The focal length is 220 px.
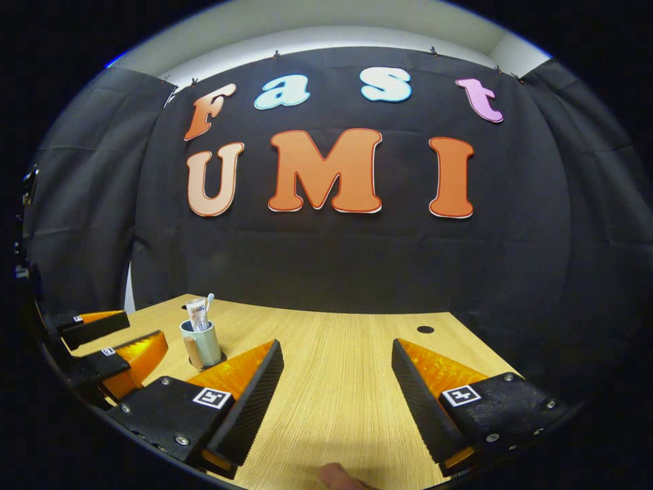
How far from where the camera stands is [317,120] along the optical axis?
0.58m

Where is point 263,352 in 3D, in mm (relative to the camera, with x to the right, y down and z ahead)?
(-41, 78, 120)

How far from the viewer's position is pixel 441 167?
0.54m

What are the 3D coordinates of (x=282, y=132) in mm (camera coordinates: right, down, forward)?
(-144, -412, 605)

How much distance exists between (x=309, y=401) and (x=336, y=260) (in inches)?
18.04

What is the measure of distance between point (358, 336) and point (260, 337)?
0.833 feet

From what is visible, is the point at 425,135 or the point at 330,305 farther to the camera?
the point at 330,305

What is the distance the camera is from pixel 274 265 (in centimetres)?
69.3

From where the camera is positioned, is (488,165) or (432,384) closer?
(432,384)

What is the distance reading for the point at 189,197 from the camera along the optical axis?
0.71m

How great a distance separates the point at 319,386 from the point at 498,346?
75.2 cm

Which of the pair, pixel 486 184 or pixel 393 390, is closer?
pixel 393 390

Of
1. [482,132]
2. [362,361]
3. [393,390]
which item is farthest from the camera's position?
[482,132]

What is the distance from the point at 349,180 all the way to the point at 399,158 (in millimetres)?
164

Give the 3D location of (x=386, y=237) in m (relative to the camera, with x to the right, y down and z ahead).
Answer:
(0.173, -0.026, 0.614)

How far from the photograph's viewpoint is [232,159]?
65.1cm

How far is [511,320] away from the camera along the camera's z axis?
546mm

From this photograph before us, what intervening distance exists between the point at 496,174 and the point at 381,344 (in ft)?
2.19

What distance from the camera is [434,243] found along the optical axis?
1.934ft

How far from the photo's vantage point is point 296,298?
70.1cm

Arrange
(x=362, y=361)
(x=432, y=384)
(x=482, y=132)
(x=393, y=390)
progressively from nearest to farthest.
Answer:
(x=432, y=384)
(x=393, y=390)
(x=362, y=361)
(x=482, y=132)

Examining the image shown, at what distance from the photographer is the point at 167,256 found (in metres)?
0.73

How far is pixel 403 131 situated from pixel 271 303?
30.29 inches
